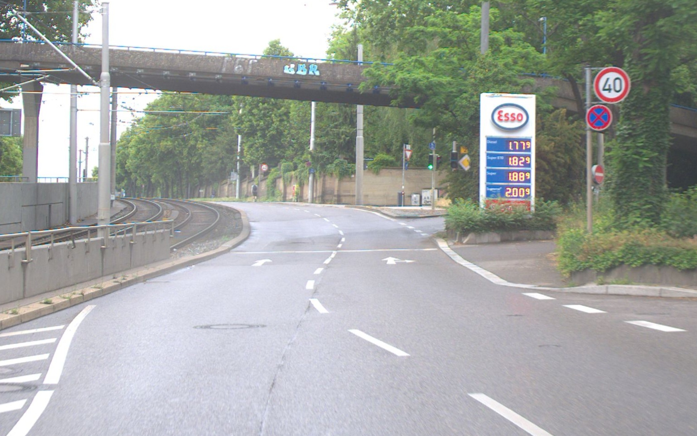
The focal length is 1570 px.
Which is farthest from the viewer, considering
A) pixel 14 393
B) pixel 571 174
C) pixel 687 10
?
pixel 571 174

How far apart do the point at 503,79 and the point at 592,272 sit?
2776cm

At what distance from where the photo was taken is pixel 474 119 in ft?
170

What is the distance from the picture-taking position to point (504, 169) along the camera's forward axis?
5084 cm

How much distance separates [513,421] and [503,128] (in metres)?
40.6

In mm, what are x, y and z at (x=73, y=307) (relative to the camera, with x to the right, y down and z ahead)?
(-3811, 1235, 21706)

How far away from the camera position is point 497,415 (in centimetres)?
1077

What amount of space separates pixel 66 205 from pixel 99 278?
39.5m

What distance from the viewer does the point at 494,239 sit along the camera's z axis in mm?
48925

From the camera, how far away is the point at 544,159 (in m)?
51.0

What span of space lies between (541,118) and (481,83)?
2.97m

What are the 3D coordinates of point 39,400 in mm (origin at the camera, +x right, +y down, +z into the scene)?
(-2293, 1346, 11642)

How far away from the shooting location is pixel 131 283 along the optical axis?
1068 inches

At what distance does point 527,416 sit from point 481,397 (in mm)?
1182

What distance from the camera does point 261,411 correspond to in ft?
36.7

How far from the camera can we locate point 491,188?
52.1 metres

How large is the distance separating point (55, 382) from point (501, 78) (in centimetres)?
4010

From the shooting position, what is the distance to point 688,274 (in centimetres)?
2321

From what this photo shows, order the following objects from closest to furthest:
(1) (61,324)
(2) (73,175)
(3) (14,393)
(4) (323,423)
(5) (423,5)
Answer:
1. (4) (323,423)
2. (3) (14,393)
3. (1) (61,324)
4. (5) (423,5)
5. (2) (73,175)

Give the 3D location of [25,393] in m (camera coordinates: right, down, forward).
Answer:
(-2.53, 1.36, 12.24)

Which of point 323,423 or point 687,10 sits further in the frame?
point 687,10
